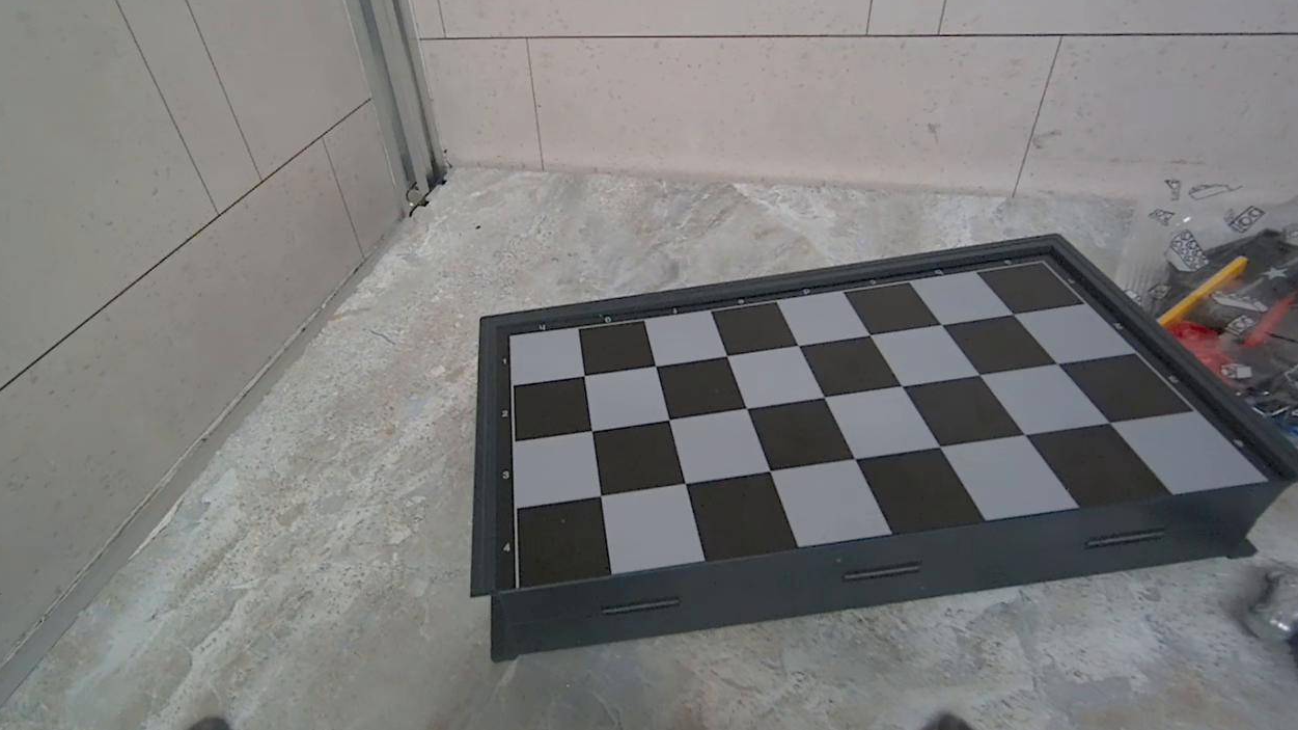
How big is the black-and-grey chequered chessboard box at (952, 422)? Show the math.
True size ≈ 24.6 cm
Opposite edges: (476, 489), (1220, 385)
Size in pixels = √((1220 − 476)² + (489 − 385)²) = 751 px
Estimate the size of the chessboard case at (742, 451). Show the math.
True size ≈ 24.7 cm
Opposite edges: (474, 489), (1220, 385)
Size in pixels = √((1220 − 474)² + (489 − 385)²) = 753 px
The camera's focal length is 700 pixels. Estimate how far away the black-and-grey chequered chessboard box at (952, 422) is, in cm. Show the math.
Distance from the camera = focal length × true size / size in pixels = 700 × 24.6 / 751 = 22.9 cm
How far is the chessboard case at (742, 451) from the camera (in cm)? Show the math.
Distance from the camera = focal length × true size / size in pixels = 700 × 24.7 / 753 = 23.0 cm
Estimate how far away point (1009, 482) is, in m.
0.212
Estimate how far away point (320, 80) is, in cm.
44.7
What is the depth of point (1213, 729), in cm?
19.0
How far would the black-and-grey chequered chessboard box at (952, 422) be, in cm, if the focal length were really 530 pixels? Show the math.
Distance from the camera = focal length × true size / size in pixels = 530 × 24.6 / 751 = 17.4 cm
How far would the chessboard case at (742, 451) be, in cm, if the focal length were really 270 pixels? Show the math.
Distance from the camera = focal length × true size / size in pixels = 270 × 24.7 / 753 = 8.9 cm
